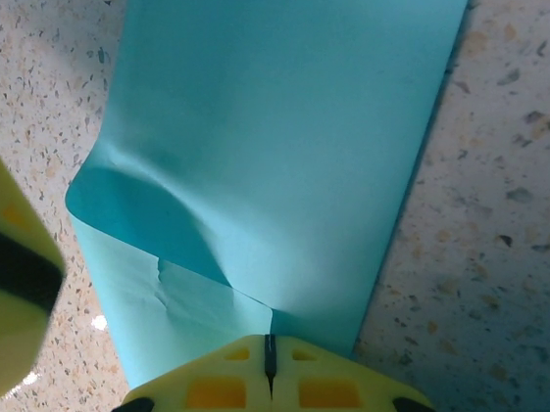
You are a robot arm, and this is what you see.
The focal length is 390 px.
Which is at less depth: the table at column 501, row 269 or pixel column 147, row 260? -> table at column 501, row 269
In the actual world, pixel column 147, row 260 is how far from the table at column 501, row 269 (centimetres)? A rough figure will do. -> 9
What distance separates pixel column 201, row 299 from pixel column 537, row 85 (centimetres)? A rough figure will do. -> 9
